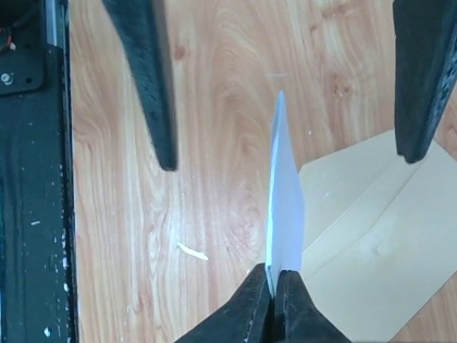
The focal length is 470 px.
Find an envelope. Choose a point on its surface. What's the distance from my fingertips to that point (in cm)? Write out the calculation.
Where the fingertips would meet: at (276, 279), depth: about 14.9 cm
Envelope: at (400, 219), depth: about 43.8 cm
Forward = object depth - fingertip depth = 43.8 - 14.9 = 28.9 cm
Right of the fingertips: about 10.5 cm
Down from the fingertips: about -2.1 cm
Straight-line distance = sqrt(forward^2 + right^2 + down^2) = sqrt(28.9^2 + 10.5^2 + (-2.1)^2) = 30.8 cm
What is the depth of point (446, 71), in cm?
12.9
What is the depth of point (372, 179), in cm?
44.6
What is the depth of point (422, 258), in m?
0.429
